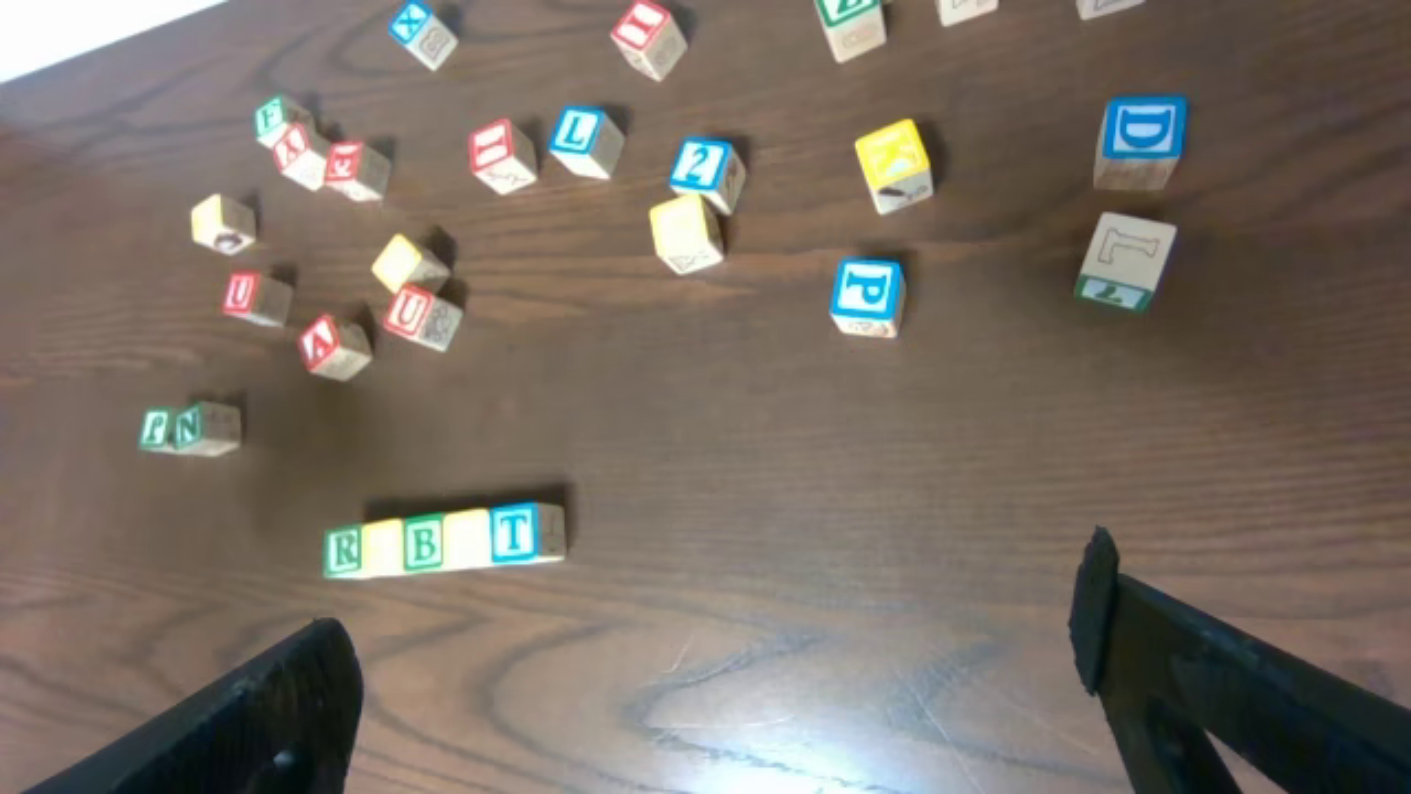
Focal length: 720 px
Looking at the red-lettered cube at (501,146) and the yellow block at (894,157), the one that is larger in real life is the red-lettered cube.
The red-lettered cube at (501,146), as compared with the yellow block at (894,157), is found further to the left in the image.
